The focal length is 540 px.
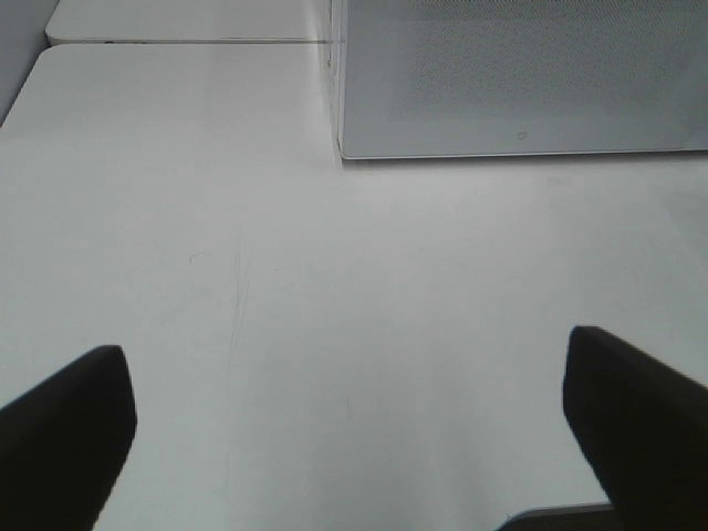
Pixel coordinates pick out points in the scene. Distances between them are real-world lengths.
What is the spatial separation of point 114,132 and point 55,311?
219 millimetres

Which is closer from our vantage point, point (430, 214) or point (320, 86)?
point (430, 214)

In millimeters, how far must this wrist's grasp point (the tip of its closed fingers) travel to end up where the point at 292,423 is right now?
265

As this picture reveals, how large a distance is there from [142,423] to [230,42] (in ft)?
1.587

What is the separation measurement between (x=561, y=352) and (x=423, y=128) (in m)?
0.226

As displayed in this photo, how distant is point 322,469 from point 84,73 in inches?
20.60

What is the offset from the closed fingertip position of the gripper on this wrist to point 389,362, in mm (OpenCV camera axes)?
(28, 56, 277)

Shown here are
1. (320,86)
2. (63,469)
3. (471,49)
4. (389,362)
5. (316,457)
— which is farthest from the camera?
(320,86)

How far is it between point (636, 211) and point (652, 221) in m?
0.016

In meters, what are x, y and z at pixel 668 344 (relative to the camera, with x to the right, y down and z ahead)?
(0.237, 0.077, 0.413)

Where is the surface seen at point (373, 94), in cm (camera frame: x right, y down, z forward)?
(1.8, -12.4, 46.1)

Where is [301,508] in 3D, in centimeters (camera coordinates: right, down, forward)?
(-3.1, 16.1, 33.2)

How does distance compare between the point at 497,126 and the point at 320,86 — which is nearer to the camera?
the point at 497,126

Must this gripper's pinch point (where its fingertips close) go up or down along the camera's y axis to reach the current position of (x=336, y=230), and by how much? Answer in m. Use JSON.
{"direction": "up", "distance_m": 0.041}

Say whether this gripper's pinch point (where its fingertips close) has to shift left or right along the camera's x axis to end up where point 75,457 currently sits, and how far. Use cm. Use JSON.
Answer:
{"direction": "left", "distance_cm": 4.9}

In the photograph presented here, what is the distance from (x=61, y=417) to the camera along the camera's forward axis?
94 mm

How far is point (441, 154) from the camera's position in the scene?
52.5cm

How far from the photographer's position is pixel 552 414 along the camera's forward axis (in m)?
0.376

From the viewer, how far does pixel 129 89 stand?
61.1 cm

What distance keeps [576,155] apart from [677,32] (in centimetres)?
13.8

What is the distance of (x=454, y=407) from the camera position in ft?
1.237

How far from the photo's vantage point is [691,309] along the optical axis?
435mm

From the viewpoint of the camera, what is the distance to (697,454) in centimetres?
8.1

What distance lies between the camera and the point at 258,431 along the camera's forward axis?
362 mm

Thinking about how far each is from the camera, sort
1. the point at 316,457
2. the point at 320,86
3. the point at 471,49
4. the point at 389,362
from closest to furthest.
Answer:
the point at 316,457, the point at 389,362, the point at 471,49, the point at 320,86

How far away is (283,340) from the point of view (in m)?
0.408
